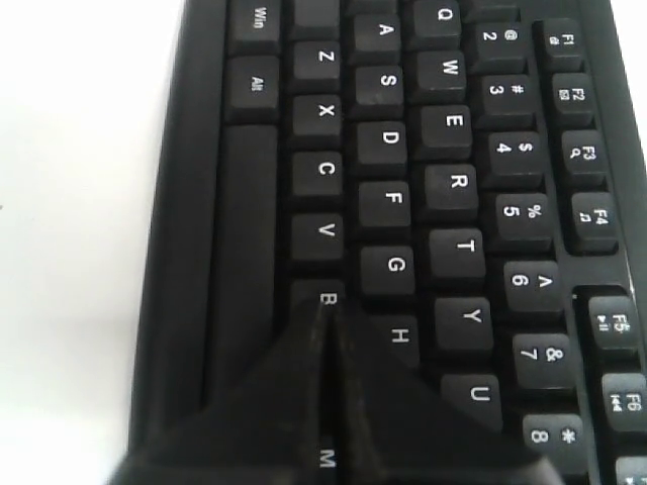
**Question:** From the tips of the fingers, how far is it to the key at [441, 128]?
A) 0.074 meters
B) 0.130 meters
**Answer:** A) 0.074 meters

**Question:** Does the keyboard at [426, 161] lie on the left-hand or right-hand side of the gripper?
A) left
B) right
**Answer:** B) right

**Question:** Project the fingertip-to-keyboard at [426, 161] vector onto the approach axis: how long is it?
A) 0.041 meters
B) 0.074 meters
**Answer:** A) 0.041 meters

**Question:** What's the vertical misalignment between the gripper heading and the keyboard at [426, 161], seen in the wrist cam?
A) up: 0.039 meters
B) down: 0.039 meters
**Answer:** A) up: 0.039 meters

